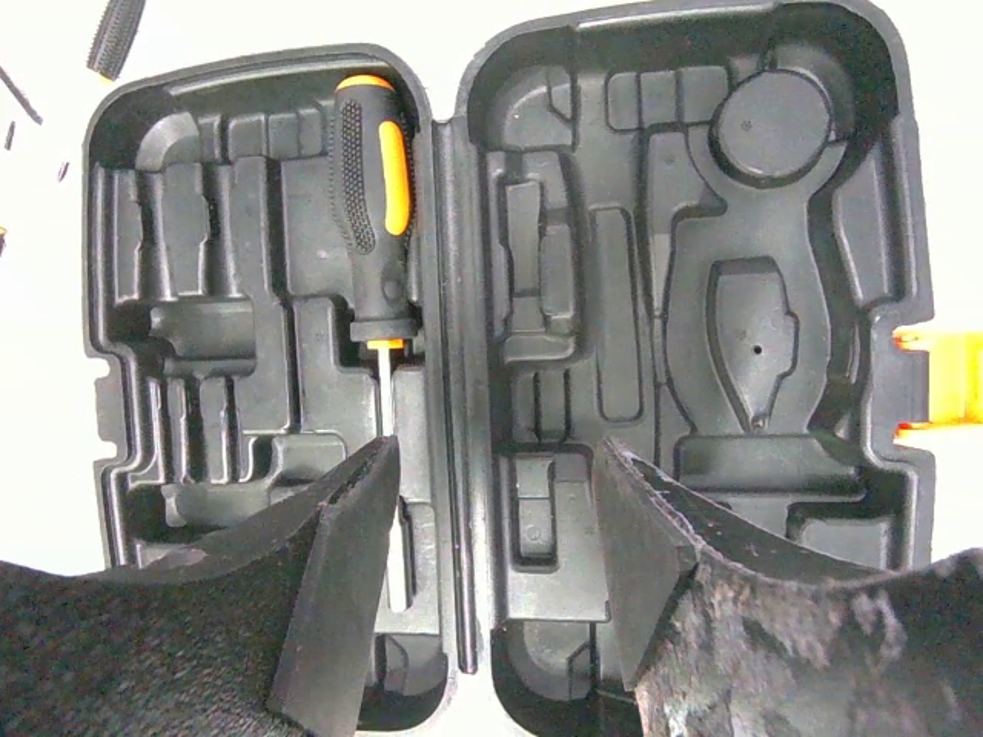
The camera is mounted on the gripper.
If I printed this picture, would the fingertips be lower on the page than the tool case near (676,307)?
Yes.

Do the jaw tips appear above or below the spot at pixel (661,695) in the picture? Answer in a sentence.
The jaw tips appear above the spot at pixel (661,695) in the picture.

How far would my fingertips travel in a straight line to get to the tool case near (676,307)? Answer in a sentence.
The separation between the fingertips and the tool case near (676,307) measures 100 mm.

